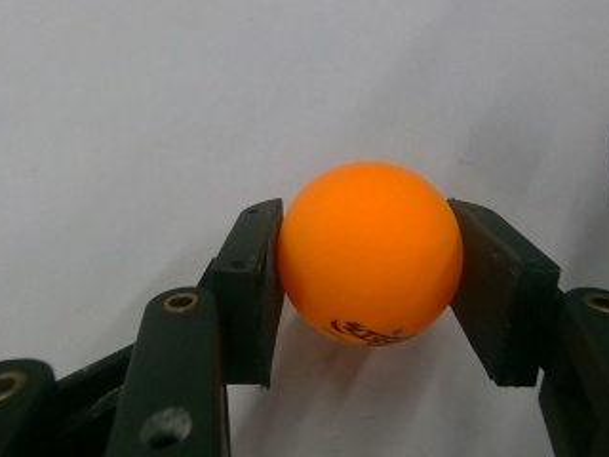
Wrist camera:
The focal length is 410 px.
| nearer item, the orange ping-pong ball at column 370, row 254 vs pixel column 398, row 27 | The orange ping-pong ball at column 370, row 254 |
| nearer item, pixel column 347, row 313 vs pixel column 128, row 296 | Pixel column 347, row 313 |
| nearer item, pixel column 278, row 376 vs pixel column 493, row 195 | Pixel column 278, row 376 |
